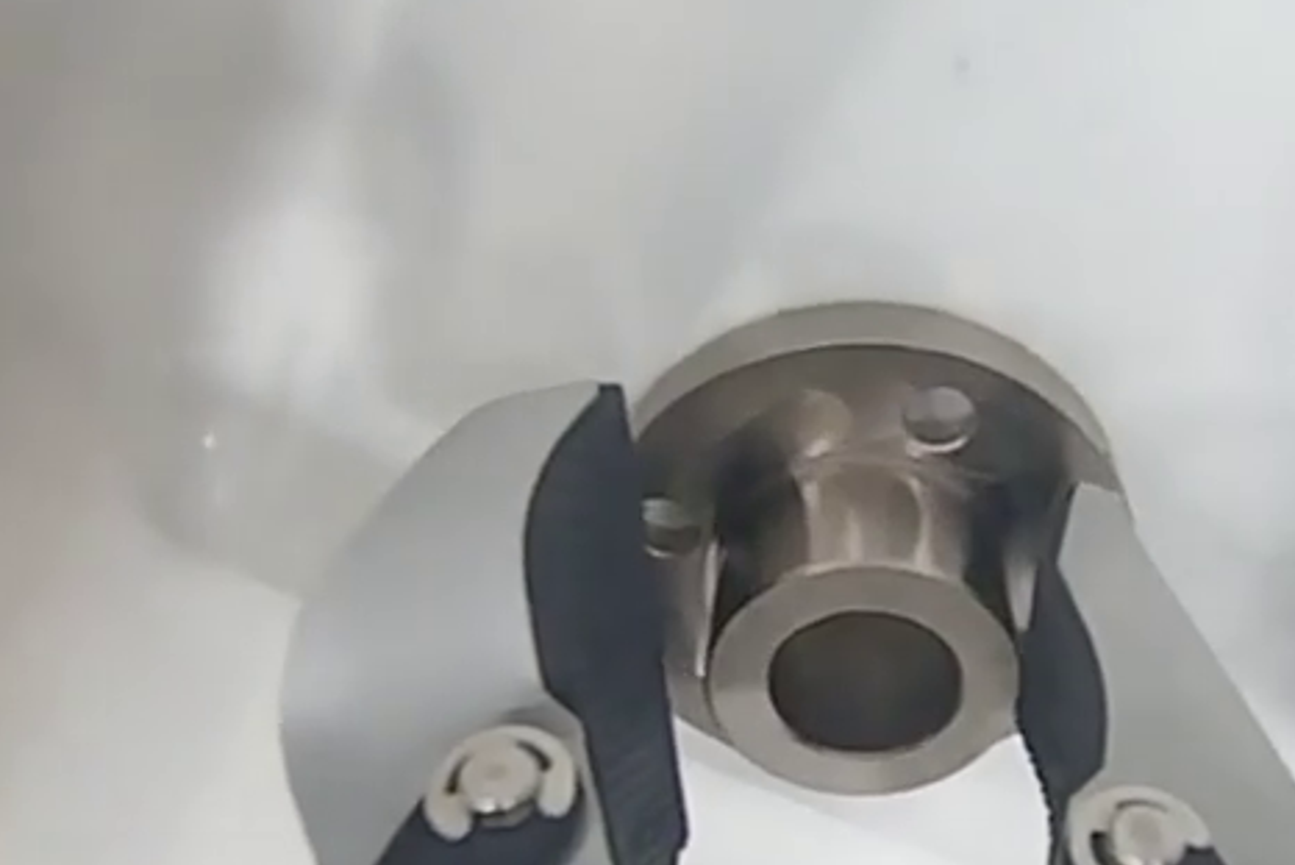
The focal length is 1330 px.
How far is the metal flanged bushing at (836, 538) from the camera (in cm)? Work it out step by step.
Physical span ≈ 4.7 cm
Edge pixels: (748, 758), (927, 315)
Span in pixels = √((927 − 748)² + (758 − 315)²) = 478 px
Distance from the camera = focal length × physical span ÷ span in pixels = 1330 × 4.7 ÷ 478 = 13.1 cm
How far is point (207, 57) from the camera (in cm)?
11.1
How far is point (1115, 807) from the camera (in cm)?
9.1
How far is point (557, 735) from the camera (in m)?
0.101
